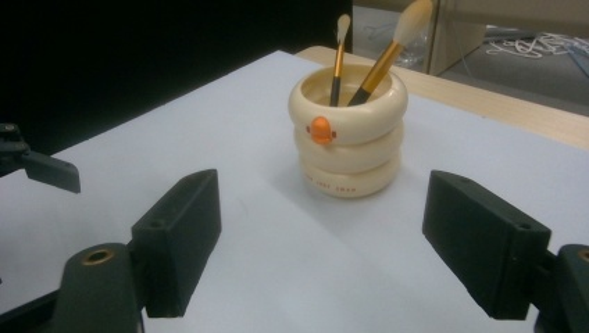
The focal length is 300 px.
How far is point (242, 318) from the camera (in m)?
0.22
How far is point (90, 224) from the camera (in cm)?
31.7
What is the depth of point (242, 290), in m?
0.24
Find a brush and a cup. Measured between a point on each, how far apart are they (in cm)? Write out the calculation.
Brush: at (414, 20), depth ≈ 23.4 cm
Cup: at (349, 136), depth ≈ 23.7 cm
Difference in the image plane ≈ 10.4 cm
Depth difference = 23.7 − 23.4 = 0.3 cm
Total distance = √(difference in the image plane² + depth difference²) = √(10.4² + 0.3²) = 10.4 cm
